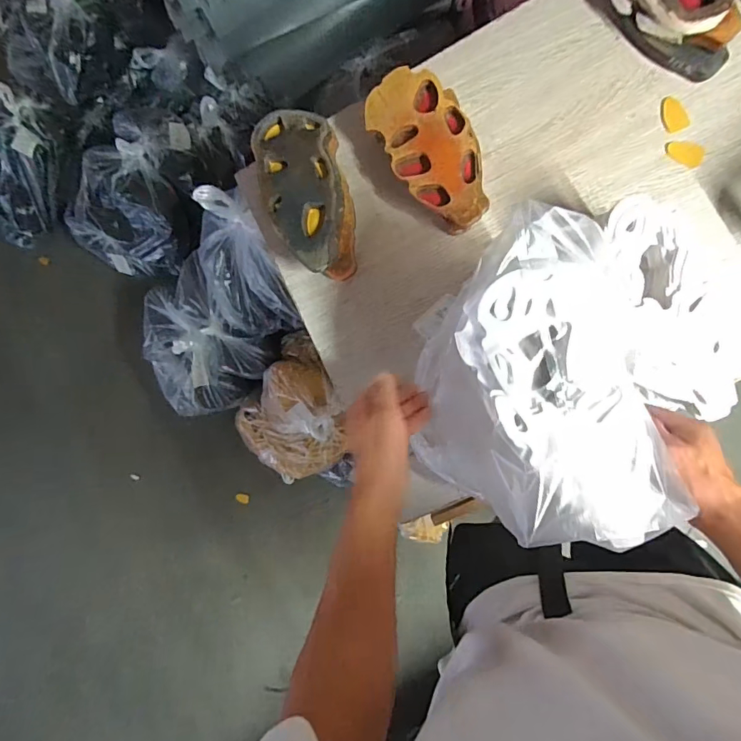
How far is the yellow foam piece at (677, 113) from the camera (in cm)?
60.1
